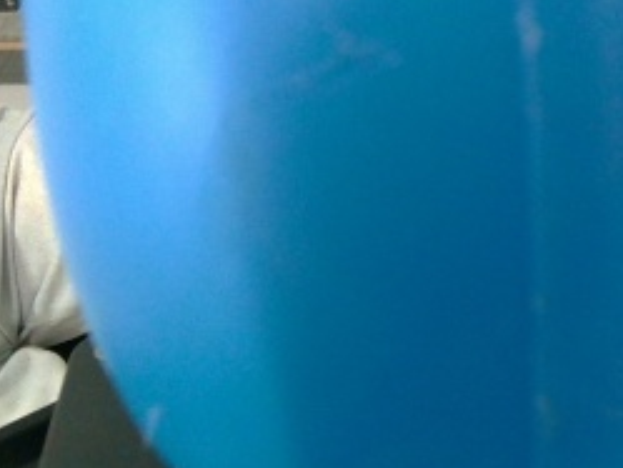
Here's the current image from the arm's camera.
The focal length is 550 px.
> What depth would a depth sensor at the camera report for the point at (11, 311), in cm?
39.8 centimeters
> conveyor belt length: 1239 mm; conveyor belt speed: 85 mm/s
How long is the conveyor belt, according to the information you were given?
The conveyor belt is 1239 mm long.
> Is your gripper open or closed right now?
I can't tell, because no gripper fingers can be made out in this view.
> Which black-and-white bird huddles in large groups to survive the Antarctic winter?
The emperor penguin
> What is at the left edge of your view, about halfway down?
It is some pale, wrinkled fabric that looks like clothing.
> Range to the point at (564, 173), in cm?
4.5 centimeters
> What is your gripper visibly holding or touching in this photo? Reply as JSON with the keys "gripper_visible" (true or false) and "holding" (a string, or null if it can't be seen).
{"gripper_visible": false, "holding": null}
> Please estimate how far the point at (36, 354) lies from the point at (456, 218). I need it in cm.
39.7 centimeters
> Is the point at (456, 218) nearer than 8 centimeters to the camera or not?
Yes
